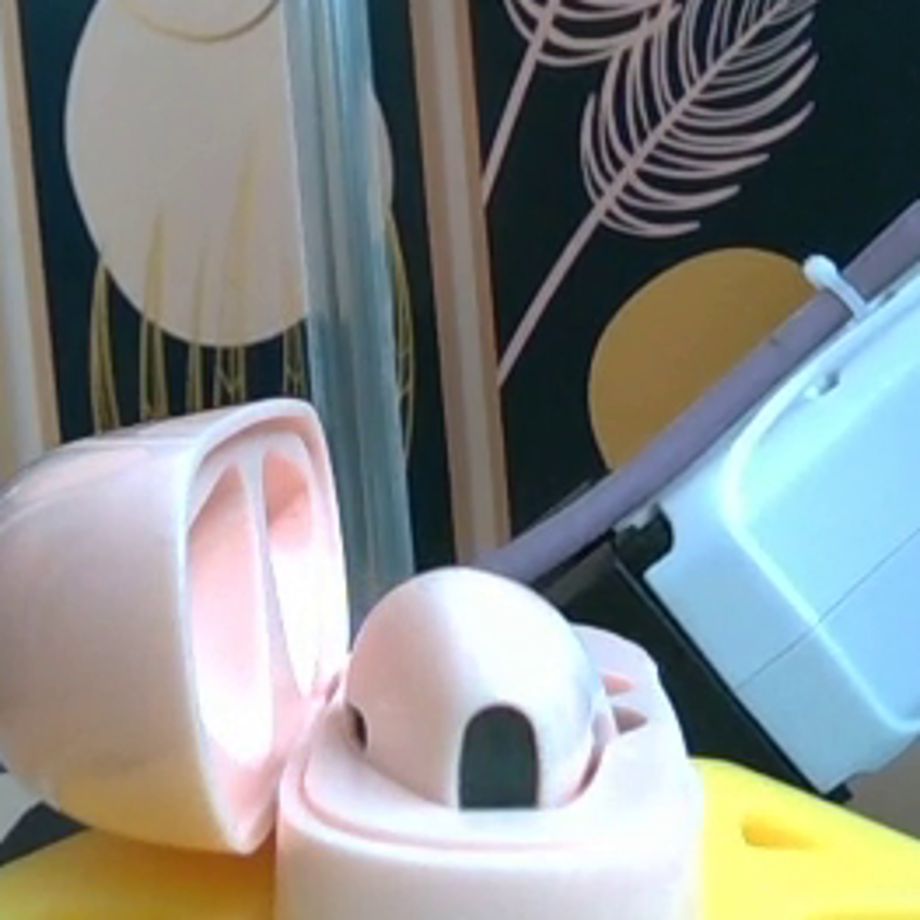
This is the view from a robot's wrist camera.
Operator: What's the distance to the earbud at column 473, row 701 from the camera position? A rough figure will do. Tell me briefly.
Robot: The depth of the earbud at column 473, row 701 is 6cm.
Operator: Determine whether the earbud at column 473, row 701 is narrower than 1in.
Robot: Yes.
